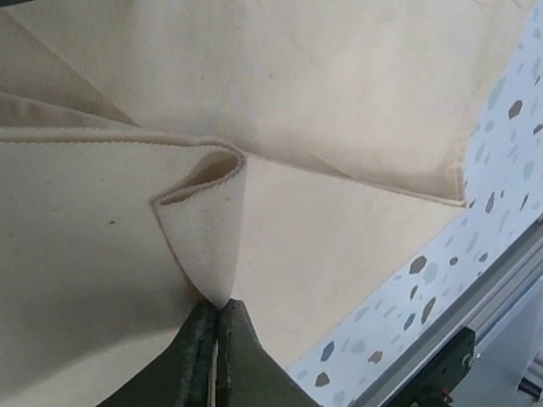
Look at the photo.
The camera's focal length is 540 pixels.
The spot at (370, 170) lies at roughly 12 inches from the camera.
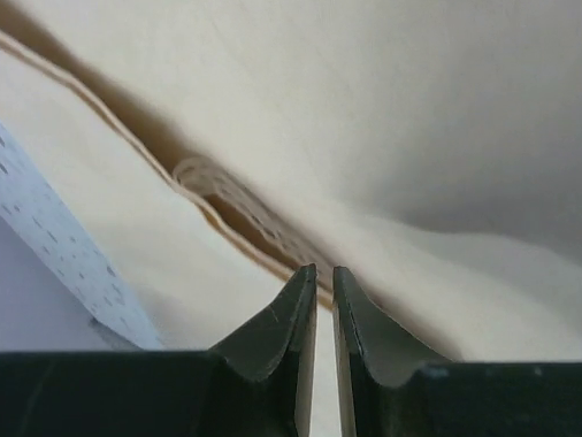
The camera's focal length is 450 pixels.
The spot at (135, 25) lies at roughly 7 inches from the camera.
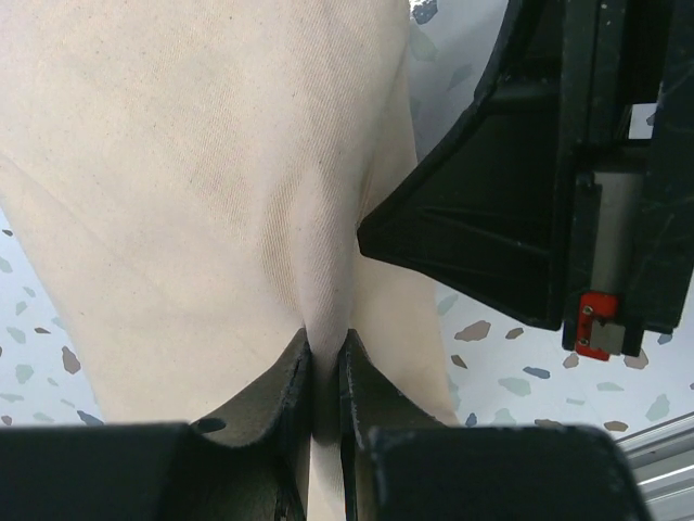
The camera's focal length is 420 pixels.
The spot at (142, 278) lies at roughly 8 inches from the camera.
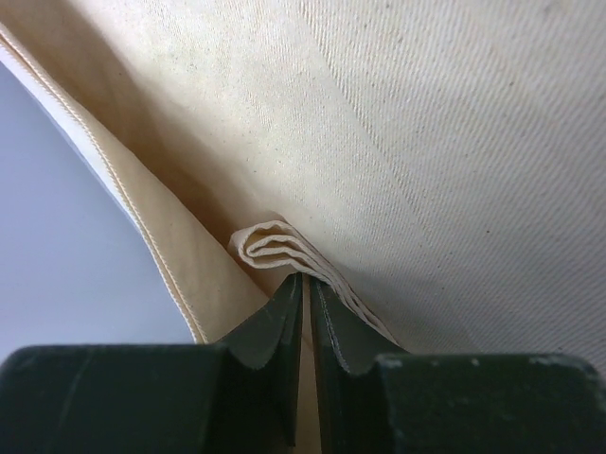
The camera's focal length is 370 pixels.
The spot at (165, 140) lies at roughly 6 inches from the camera.
